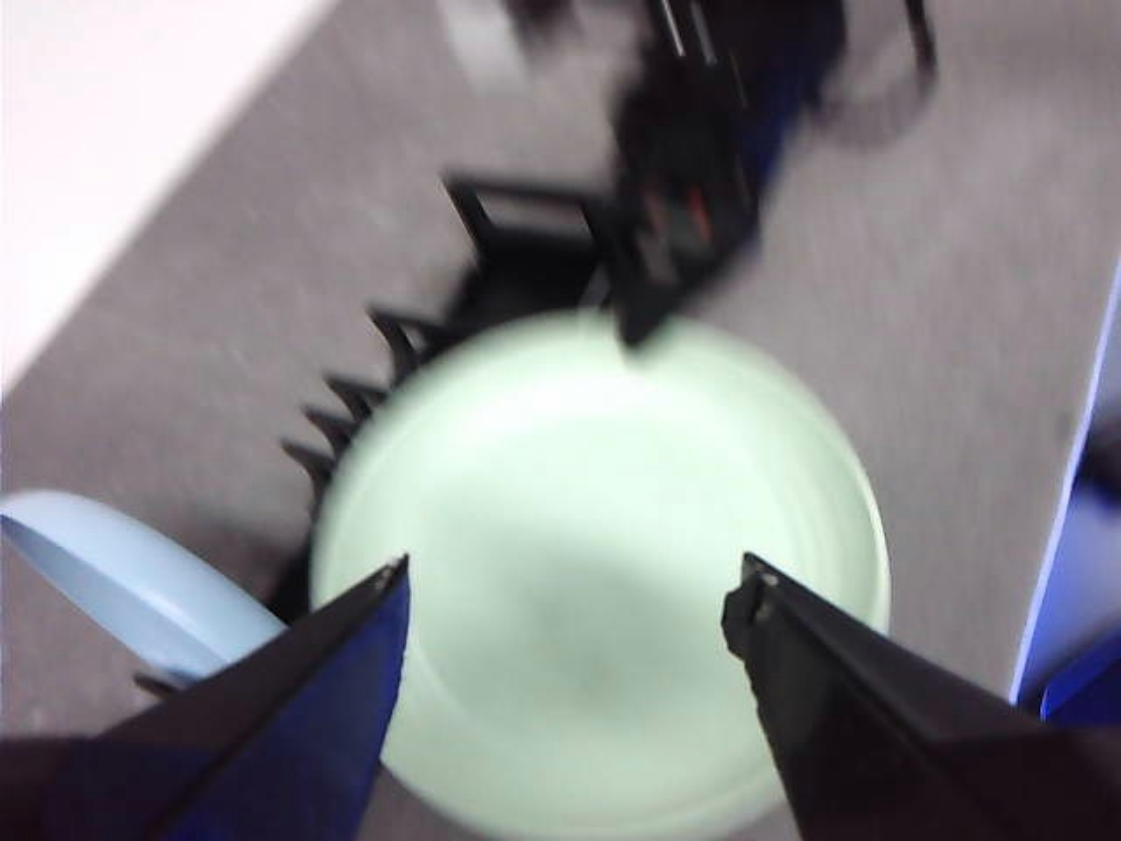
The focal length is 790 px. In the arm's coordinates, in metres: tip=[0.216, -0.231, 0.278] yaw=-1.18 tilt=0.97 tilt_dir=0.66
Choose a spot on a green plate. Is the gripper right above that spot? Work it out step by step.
Green plate: pixel (596, 568)
Going straight down, the gripper lands at: (807, 789)
Error right in the image ~ -0.059 m
Error up in the image ~ 0.074 m
Image right, in the arm's axes = (cos(yaw), sin(yaw)) = (cos(-1.18), sin(-1.18)) = (0.381, -0.925)
Image up, in the arm's axes = (-sin(yaw), cos(yaw)) = (0.925, 0.381)
Move = error right * image right + error up * image up = -0.059 * (0.381, -0.925) + 0.074 * (0.925, 0.381) = (0.046, 0.083) m
Goal = tip + move = (0.216, -0.231) + (0.046, 0.083) = (0.262, -0.148) m
Distance to move = sqrt(0.046**2 + 0.083**2) = 0.095 m
Lined up (within 0.02 m)? 0.095 >= 0.02, so no
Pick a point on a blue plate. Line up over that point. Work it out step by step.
Blue plate: pixel (123, 587)
Going straight down, the gripper lands at: (807, 789)
Error right in the image ~ -0.204 m
Error up in the image ~ 0.055 m
Image right, in the arm's axes = (cos(yaw), sin(yaw)) = (cos(-1.18), sin(-1.18)) = (0.381, -0.925)
Image up, in the arm's axes = (-sin(yaw), cos(yaw)) = (0.925, 0.381)
Move = error right * image right + error up * image up = -0.204 * (0.381, -0.925) + 0.055 * (0.925, 0.381) = (-0.027, 0.210) m
Goal = tip + move = (0.216, -0.231) + (-0.027, 0.210) = (0.189, -0.021) m
Distance to move = sqrt((-0.027)**2 + 0.210**2) = 0.212 m
Already lined up (within 0.02 m)? 0.212 >= 0.02, so no
